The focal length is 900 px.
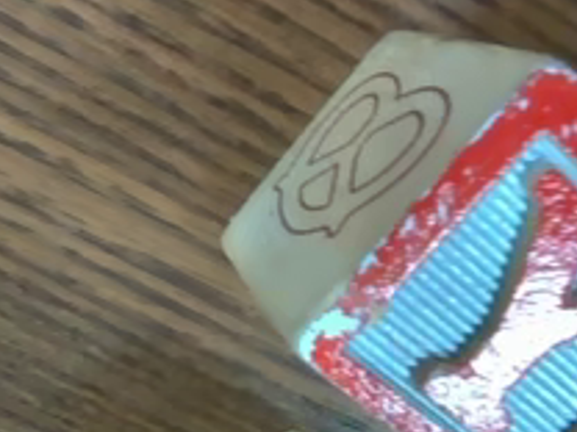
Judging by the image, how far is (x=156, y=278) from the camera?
102 mm

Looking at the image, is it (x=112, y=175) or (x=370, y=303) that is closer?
(x=370, y=303)

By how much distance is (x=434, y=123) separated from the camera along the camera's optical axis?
3.14 inches

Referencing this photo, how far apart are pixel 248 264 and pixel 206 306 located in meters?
0.015

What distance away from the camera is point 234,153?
0.330ft

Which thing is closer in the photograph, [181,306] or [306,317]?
[306,317]

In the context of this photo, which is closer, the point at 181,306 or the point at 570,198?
the point at 570,198

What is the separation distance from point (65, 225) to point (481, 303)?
4.5 centimetres

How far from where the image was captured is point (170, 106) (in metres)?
0.097

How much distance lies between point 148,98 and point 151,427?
40 mm

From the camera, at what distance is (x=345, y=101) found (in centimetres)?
9.8

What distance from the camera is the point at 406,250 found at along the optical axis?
0.246ft

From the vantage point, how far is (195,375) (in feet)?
0.350

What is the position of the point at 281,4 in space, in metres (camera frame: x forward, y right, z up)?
(0.098, -0.001, 0.022)

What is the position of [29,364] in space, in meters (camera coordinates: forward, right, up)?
(0.101, -0.030, -0.017)

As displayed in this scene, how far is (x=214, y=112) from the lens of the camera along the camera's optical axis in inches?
3.90

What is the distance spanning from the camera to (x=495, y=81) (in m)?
0.077

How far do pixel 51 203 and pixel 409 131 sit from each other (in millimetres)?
39

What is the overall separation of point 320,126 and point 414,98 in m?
0.015

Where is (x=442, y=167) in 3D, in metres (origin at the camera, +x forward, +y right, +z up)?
(0.074, 0.011, 0.004)
